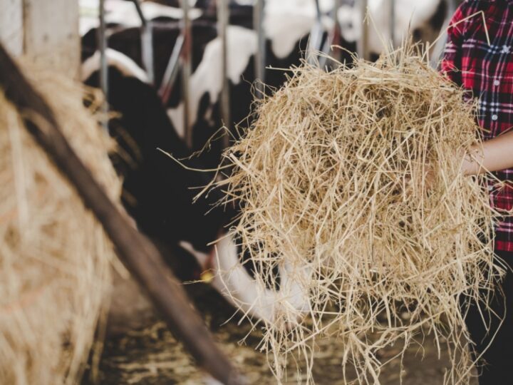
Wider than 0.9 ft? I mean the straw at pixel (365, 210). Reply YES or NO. YES
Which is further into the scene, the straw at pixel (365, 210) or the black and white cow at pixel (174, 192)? the black and white cow
